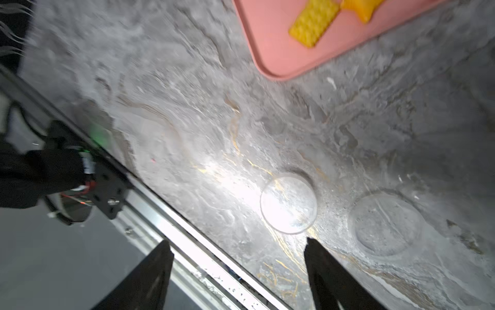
[request] How far ahead of your fingertips is the yellow rectangle @ [313, 23], counting only the way the gripper faces, in centimetres? Number only.
[reply] 15.9
[request] If the gripper were to line up with the yellow rectangle @ [313, 23], would it shift left or right?
[reply] right
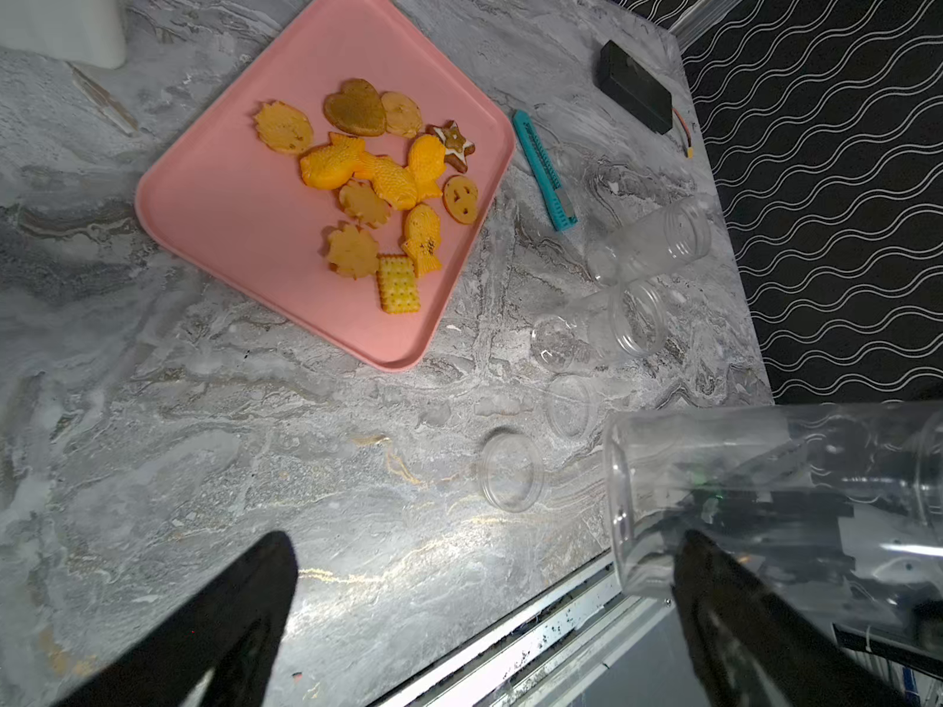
[request] How far ahead of your fingertips is the cookies, counting only the way the gripper faces, in centimetres? Number only.
[reply] 30.3
[request] If the gripper were to line up with the cookies, would it shift left or right?
[reply] left
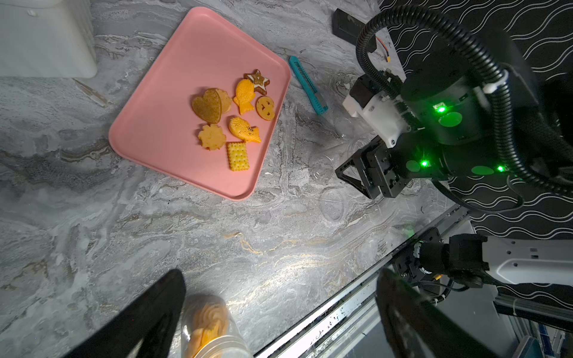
[request] How far ahead of your fingertips is the teal utility knife, counting only the way the gripper faces, in centimetres? Number only.
[reply] 42.7
[request] If the gripper were to line up with the pink tray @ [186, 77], would it shift left or right?
[reply] left
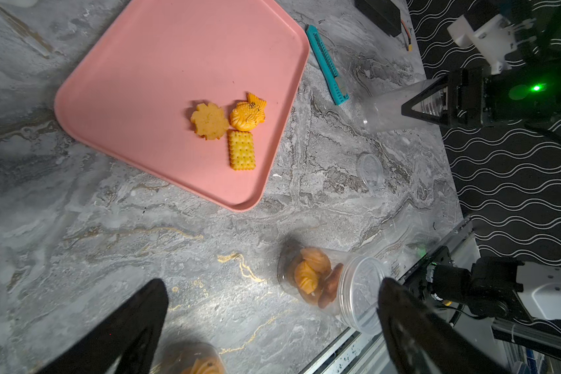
[request] How far ahead of your fingertips is the tray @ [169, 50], counting only the way the gripper faces, in centimetres? Number only.
[reply] 22.4
[request] If the gripper were to line up with the tray, would it shift left or right?
[reply] left
